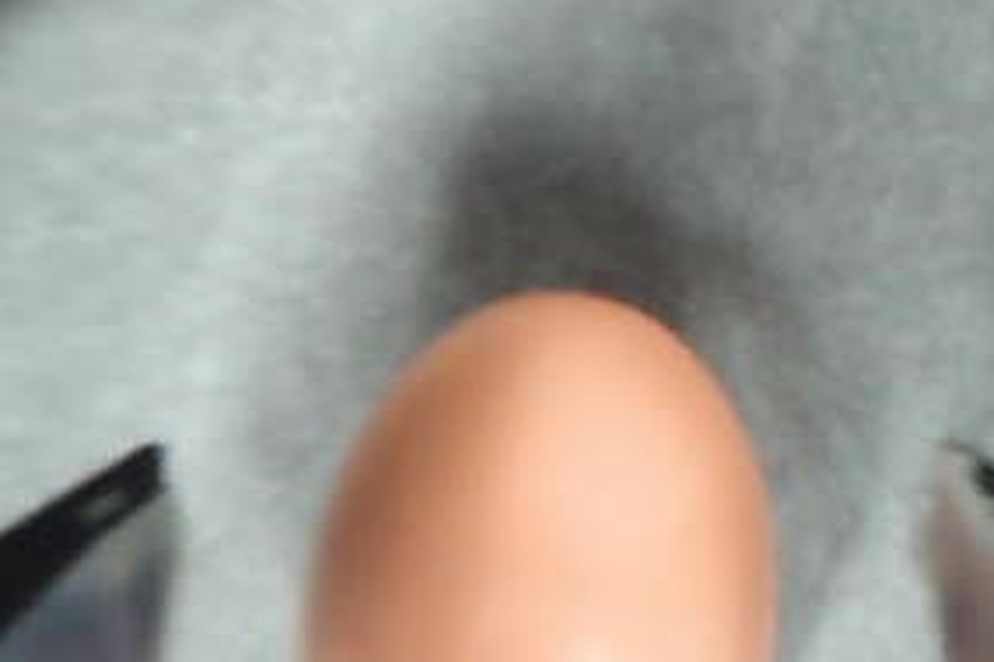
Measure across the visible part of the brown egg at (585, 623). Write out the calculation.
Actual size ≈ 4.2 cm
Opposite edges: (306, 623), (775, 623)
Size in the image = 775 - 306 = 469 px
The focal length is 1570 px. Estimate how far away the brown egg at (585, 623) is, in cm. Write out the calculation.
Depth = focal length × actual size / size in the image = 1570 × 4.2 / 469 = 14.1 cm
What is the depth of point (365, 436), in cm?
14.7
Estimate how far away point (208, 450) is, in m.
0.17
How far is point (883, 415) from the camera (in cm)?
16.6
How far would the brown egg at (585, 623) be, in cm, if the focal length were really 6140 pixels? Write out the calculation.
Depth = focal length × actual size / size in the image = 6140 × 4.2 / 469 = 55.0 cm
